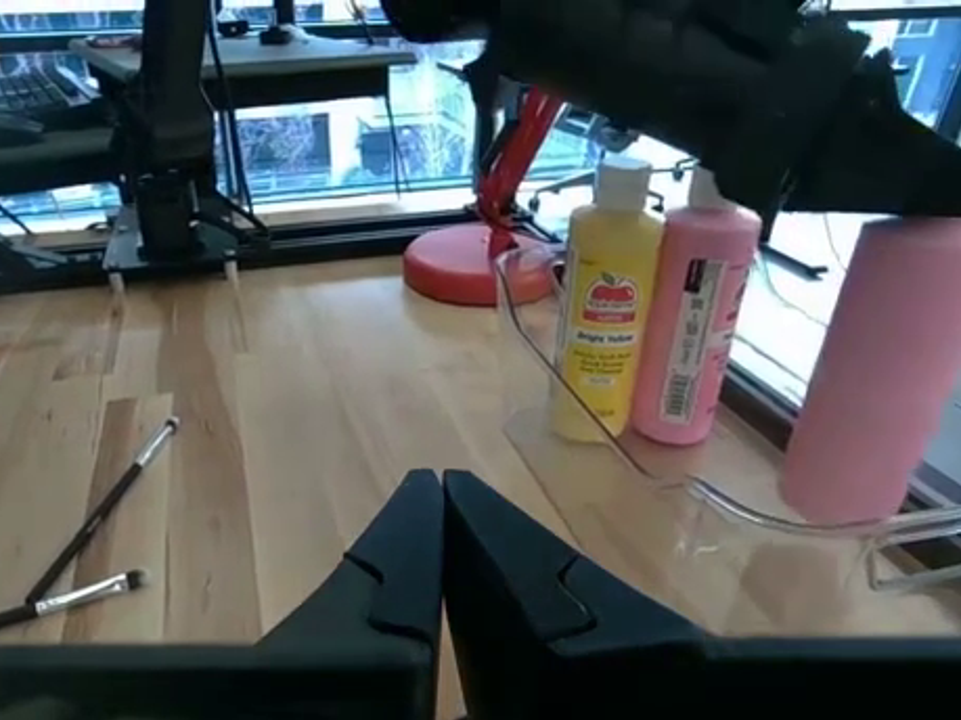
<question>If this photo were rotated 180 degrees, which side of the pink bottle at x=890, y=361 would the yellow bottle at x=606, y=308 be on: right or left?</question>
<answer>right</answer>
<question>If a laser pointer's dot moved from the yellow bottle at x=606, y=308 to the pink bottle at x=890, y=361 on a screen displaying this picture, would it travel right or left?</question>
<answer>right</answer>
